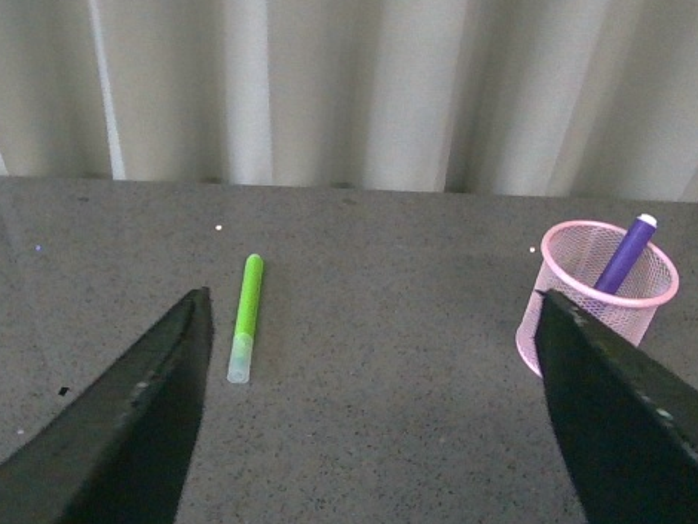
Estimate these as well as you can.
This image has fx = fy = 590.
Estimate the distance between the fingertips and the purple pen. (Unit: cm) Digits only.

38.8

